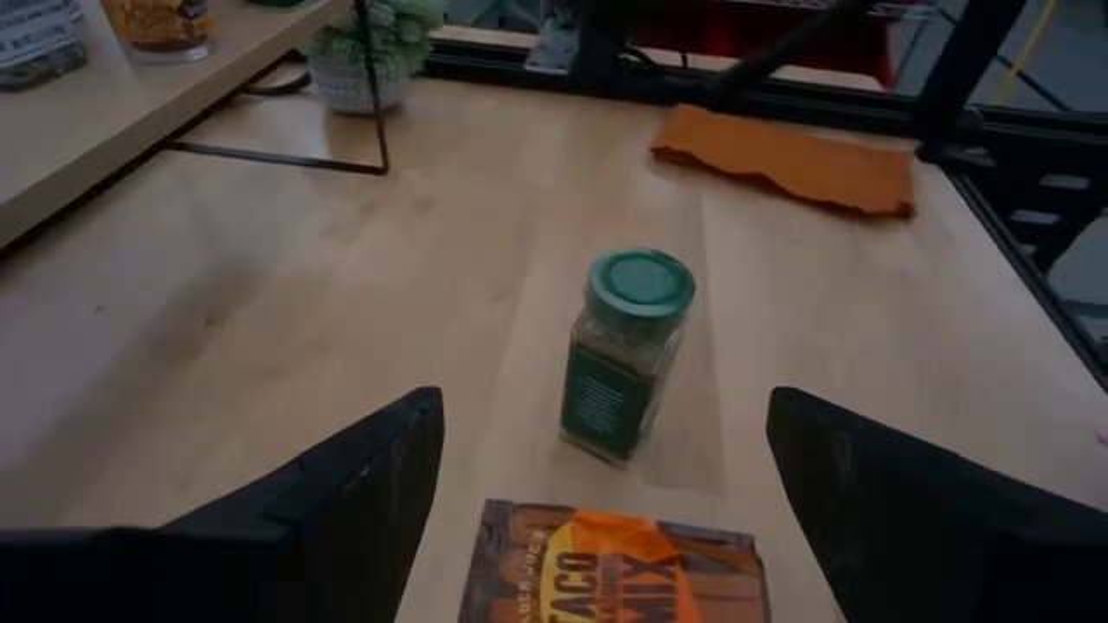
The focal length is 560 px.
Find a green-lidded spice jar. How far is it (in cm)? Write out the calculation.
Pixel: (641, 291)
Opposite edges: (572, 335), (668, 366)
Apparent size = sqrt((668 - 572)**2 + (366 - 335)**2) = 101 px
Physical size ~ 4.3 cm
Depth = focal length * physical size / apparent size = 560 * 4.3 / 101 = 23.8 cm
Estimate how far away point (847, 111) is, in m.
0.599
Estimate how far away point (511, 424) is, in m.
0.304
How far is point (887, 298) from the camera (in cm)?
40.5
